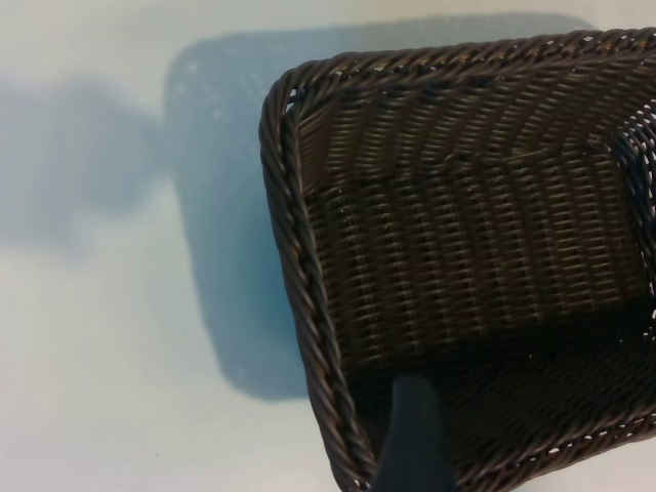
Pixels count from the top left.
[request] Verify: the point at <82, 129> has smaller depth from the camera than the point at <628, 264>. True or false?
[reply] true
[request] Would you say the point at <620, 388> sits under 6 inches away from the camera? True or false?
[reply] false
[request] Estimate how far the point at <620, 388> lies from the point at <336, 155> in the physical scene.
[reply] 6.9 inches
